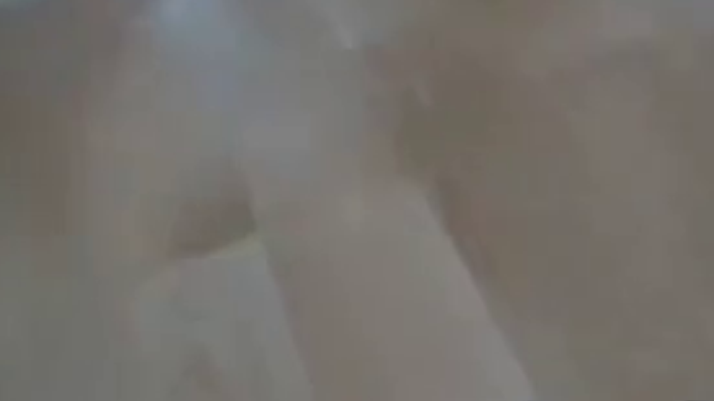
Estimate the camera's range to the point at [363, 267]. That's 21.1 cm.
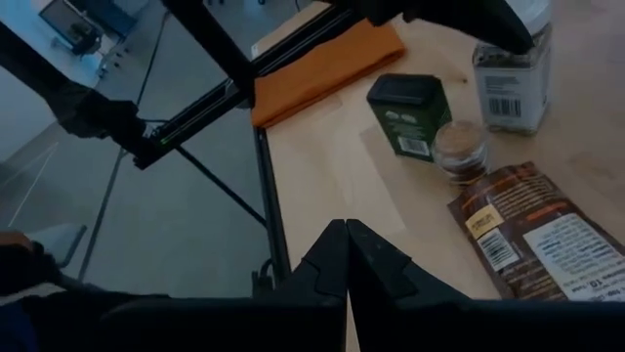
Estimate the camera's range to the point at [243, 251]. That's 141.2 cm.
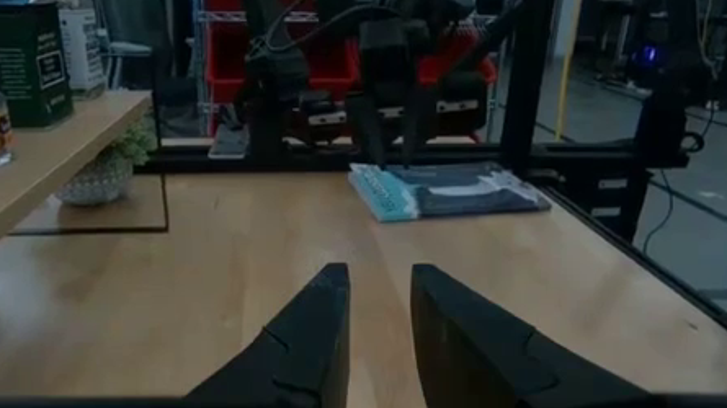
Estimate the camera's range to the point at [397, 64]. That's 51.3 cm.
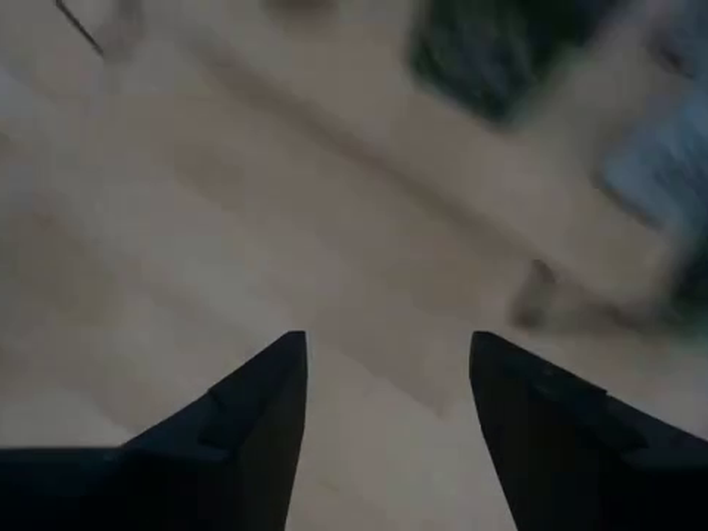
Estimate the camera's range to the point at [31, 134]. That's 37.5 cm.
